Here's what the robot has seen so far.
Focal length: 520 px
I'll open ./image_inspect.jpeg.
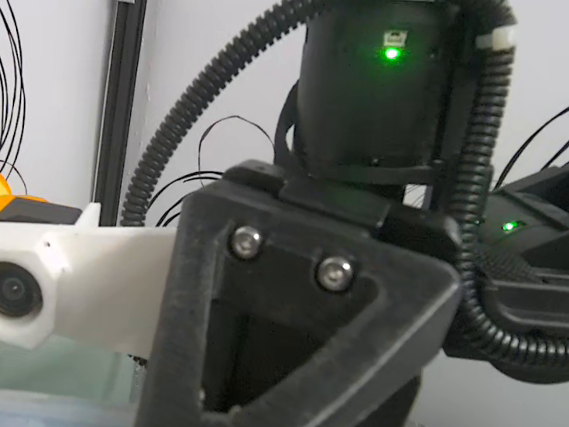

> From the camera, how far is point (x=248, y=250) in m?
0.123
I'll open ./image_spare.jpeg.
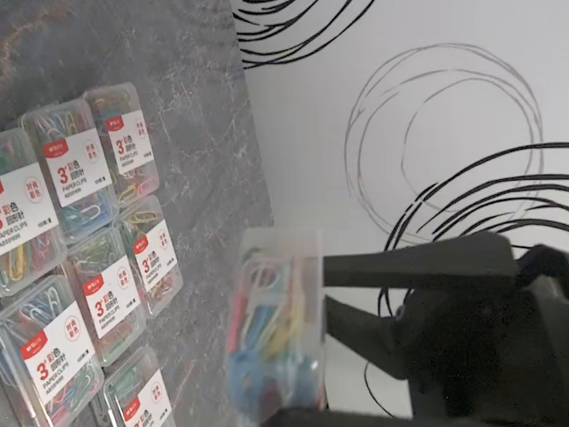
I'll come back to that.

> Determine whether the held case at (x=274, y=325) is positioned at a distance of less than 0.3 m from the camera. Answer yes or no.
Yes
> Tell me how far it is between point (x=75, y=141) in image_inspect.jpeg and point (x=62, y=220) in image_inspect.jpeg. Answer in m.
0.616
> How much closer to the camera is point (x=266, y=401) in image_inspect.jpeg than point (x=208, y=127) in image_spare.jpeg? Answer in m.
0.415
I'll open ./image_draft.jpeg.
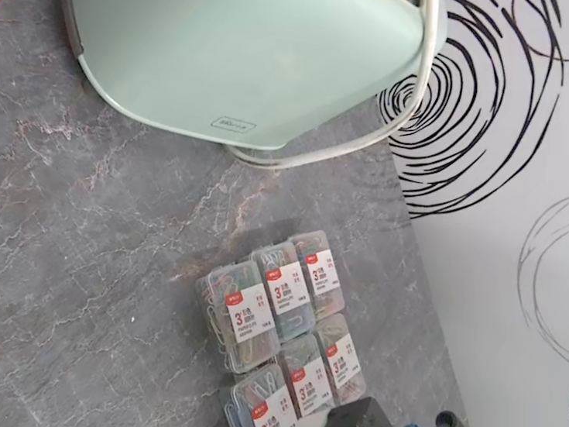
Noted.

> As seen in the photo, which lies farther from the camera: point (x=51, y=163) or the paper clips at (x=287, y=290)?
paper clips at (x=287, y=290)
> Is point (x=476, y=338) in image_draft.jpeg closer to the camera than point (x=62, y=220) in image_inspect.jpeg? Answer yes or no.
No
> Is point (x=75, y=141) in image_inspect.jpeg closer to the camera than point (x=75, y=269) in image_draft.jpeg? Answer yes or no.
No
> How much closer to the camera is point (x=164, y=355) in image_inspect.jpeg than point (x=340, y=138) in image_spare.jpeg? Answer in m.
0.559
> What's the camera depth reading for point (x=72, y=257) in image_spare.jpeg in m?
0.276
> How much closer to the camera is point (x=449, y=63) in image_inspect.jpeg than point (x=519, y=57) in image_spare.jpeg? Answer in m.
0.437
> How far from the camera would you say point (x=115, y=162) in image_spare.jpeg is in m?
0.317
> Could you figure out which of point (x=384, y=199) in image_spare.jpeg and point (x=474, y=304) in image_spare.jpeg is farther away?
point (x=384, y=199) in image_spare.jpeg
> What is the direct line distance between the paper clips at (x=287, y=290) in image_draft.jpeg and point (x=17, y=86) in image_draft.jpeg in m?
0.240
